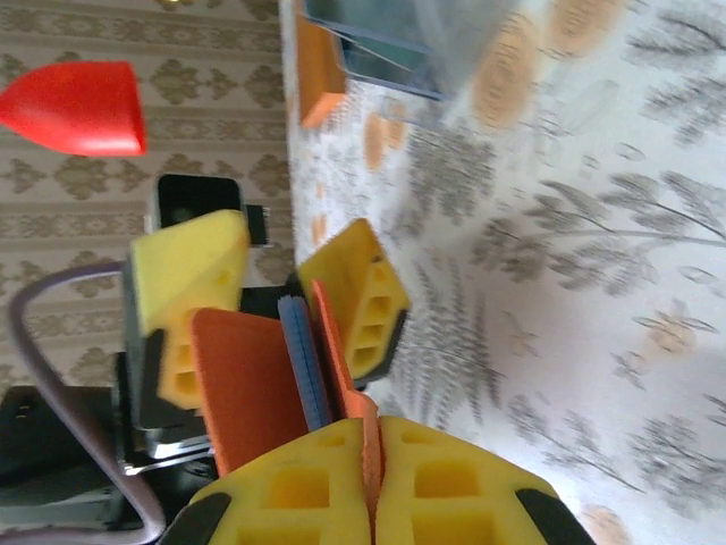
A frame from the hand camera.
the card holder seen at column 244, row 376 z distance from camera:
11.5cm.
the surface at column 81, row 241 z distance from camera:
63.4cm.
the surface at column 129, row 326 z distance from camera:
14.0cm.
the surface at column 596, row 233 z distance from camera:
13.2cm.
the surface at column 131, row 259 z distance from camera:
13.9cm.
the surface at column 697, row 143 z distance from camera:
10.2cm.
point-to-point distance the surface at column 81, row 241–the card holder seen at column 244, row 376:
64.7cm.
